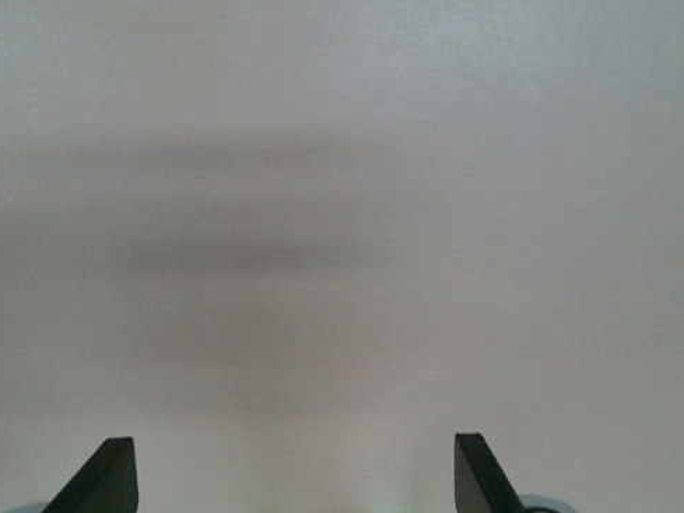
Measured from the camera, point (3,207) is 58.2 cm away.
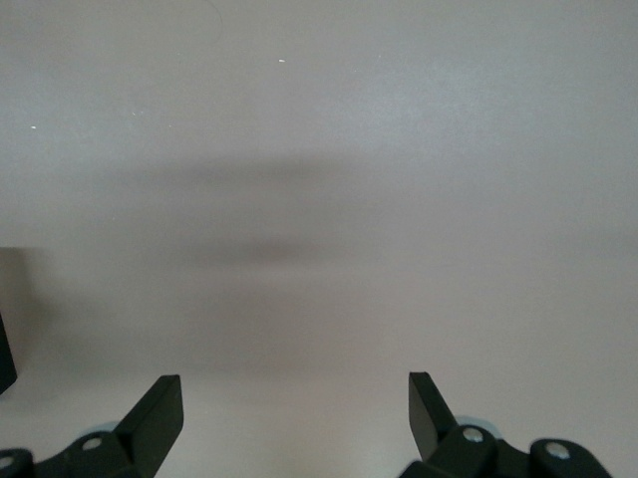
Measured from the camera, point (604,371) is 52.9 cm away.
